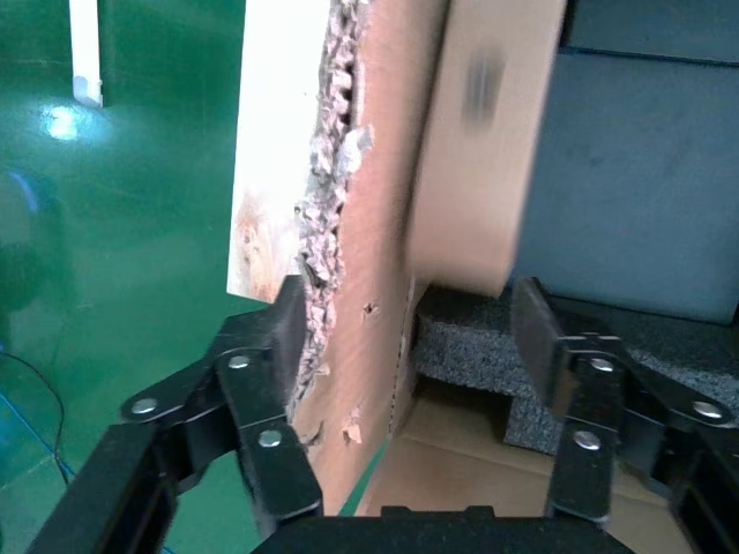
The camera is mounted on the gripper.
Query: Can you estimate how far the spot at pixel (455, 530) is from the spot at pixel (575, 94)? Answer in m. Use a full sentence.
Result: Measured in 3D, the distance from the spot at pixel (575, 94) to the spot at pixel (455, 530) is 0.347 m.
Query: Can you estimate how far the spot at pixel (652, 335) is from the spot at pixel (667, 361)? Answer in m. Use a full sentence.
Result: Measured in 3D, the distance from the spot at pixel (667, 361) to the spot at pixel (652, 335) is 0.040 m.
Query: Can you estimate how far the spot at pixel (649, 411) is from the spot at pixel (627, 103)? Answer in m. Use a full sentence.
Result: Measured in 3D, the distance from the spot at pixel (627, 103) to the spot at pixel (649, 411) is 0.297 m.
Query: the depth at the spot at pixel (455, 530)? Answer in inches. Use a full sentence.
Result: Relative to the camera, the spot at pixel (455, 530) sits at a depth of 2.9 in.
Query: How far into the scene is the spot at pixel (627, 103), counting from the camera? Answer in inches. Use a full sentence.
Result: In camera coordinates, the spot at pixel (627, 103) has a depth of 13.4 in.
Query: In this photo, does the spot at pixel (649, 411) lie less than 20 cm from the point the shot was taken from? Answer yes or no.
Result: yes
